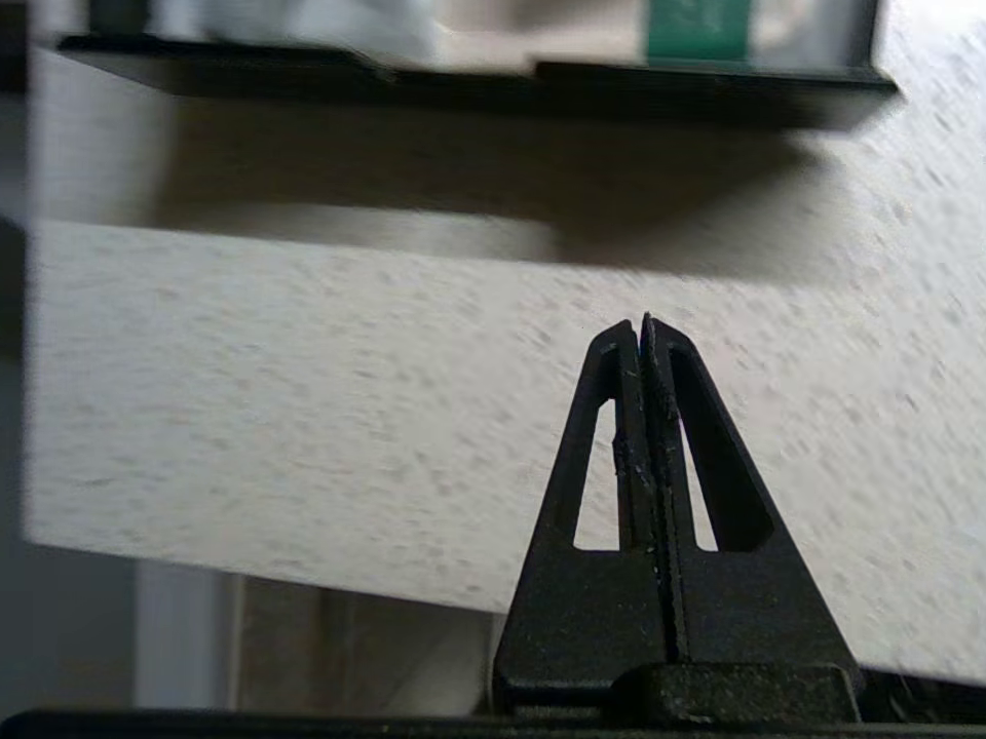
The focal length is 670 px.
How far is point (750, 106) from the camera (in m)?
0.17
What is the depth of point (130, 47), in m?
0.17
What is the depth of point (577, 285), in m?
0.21
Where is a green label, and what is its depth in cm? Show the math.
Position in the image: (704, 39)
Endpoints: (648, 30), (750, 30)
Apparent size = 750 - 648 = 102 px
Physical size ≈ 2.5 cm
Distance from the camera = focal length × physical size / apparent size = 670 × 2.5 / 102 = 16.4 cm
